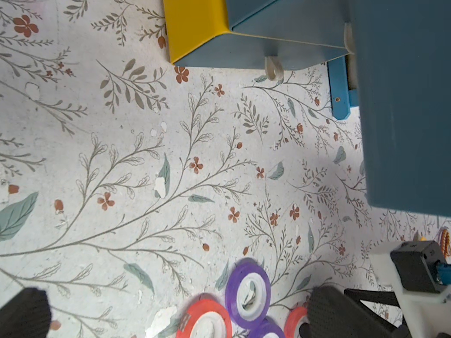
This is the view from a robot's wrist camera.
TCP to the purple-rimmed tape roll near x=246, y=294 along tool axis:
12.2cm.
end effector lateral offset to the purple-rimmed tape roll near x=246, y=294:
Right 5.7cm.
